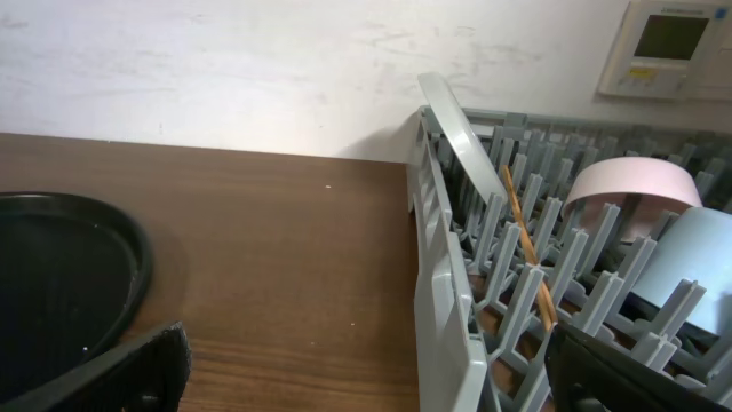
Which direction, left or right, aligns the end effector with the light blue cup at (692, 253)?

Right

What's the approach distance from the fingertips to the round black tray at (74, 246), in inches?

9.9 inches

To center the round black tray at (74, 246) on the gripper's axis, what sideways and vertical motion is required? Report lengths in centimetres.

Left by 29.8 centimetres, down by 12.5 centimetres

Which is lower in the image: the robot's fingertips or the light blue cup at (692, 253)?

The robot's fingertips

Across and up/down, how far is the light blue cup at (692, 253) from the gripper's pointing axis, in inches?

Right by 9.9 inches, down by 3.1 inches

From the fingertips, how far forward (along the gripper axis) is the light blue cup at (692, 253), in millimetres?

170 millimetres

